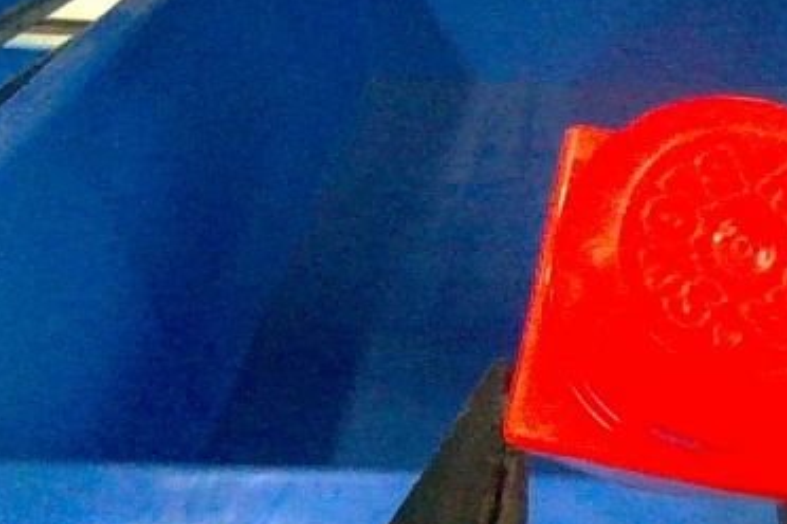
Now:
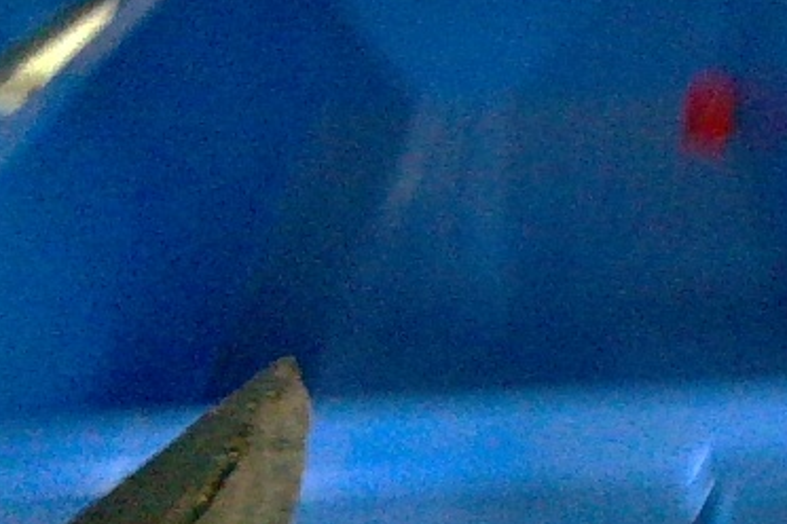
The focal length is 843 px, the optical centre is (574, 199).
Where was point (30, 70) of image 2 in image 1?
[75, 9]
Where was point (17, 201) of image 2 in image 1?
[52, 154]
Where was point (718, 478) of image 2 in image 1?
out of view
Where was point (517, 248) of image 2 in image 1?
hidden
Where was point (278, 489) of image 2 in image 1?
on the gripper
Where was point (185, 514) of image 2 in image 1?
on the gripper
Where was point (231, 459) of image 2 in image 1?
on the gripper
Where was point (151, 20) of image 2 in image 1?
out of view
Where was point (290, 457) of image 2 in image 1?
on the gripper
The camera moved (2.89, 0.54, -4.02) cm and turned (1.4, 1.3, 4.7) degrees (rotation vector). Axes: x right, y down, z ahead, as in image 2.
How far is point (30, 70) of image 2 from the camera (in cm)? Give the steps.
In image 1: (75, 9)
Lens distortion: small
Without the rotation = (75, 9) rotated by (-1.4, -1.3, -4.7) degrees = (38, 71)
Disparity in x = 38 - 30 = 8 px, too small to triangulate
Depth by eye ≈ 86.8 cm
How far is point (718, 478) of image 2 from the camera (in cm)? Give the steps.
In image 1: out of view, so can't triangulate
Depth by eye ≈ 18.7 cm
